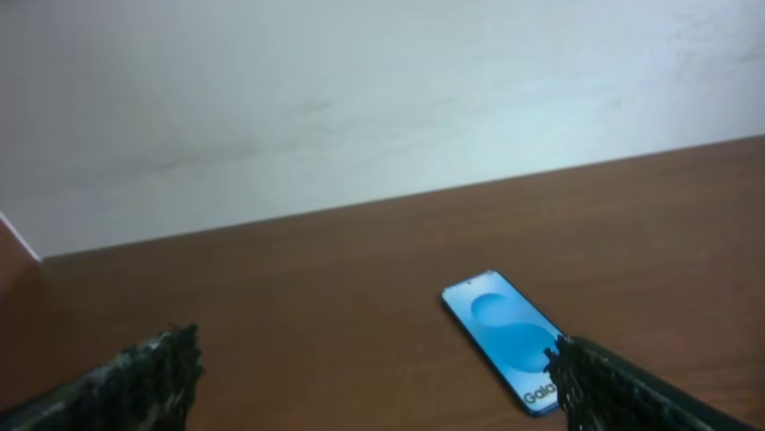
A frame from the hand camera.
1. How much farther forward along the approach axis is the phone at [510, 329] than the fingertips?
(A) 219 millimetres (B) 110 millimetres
A
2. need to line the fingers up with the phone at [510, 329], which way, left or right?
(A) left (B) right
B
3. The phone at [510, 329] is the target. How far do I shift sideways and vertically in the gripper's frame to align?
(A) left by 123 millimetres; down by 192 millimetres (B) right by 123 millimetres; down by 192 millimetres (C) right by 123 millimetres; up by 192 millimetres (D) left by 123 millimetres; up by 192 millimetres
B
